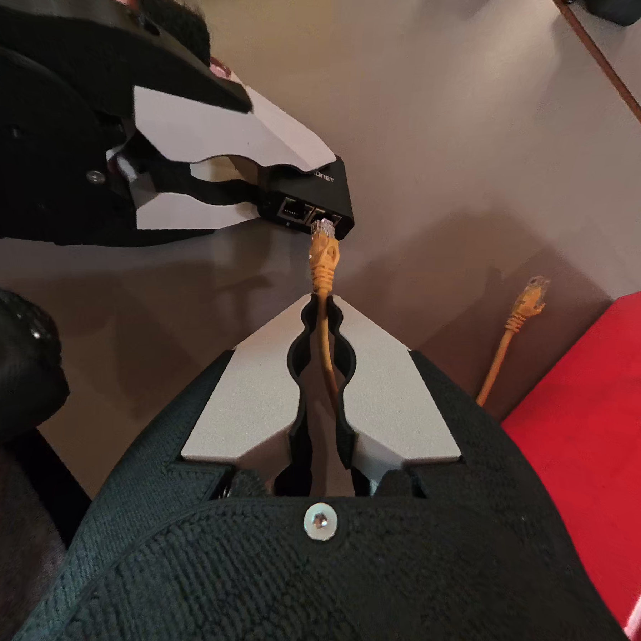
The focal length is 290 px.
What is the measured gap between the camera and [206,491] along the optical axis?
58 millimetres

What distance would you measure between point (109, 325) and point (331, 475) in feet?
0.468

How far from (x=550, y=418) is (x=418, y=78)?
10.81 inches

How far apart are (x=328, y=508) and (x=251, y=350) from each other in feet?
0.186

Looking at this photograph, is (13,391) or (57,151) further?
(57,151)

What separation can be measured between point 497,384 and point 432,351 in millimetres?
55

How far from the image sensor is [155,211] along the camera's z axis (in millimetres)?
138

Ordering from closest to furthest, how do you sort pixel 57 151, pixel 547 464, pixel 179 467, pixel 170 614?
pixel 170 614 → pixel 179 467 → pixel 57 151 → pixel 547 464

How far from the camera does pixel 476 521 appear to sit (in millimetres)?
50

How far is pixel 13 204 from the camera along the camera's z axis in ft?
0.348

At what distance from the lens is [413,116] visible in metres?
0.231

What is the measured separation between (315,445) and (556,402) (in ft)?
0.487

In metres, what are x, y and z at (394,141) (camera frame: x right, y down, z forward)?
(0.058, -0.138, 0.221)

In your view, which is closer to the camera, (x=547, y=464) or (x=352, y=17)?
(x=547, y=464)

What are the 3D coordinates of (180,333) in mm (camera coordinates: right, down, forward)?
(-75, 7, 156)

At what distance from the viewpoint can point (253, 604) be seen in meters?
0.041

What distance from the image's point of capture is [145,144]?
13.5 cm

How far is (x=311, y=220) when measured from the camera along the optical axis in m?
0.158

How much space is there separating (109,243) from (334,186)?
118 mm

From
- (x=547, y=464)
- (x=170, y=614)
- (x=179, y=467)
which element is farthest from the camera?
(x=547, y=464)

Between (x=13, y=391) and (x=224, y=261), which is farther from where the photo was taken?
(x=224, y=261)

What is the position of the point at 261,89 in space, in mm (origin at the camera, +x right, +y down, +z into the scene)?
(-40, -158, 199)

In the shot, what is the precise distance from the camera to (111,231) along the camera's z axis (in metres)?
0.137
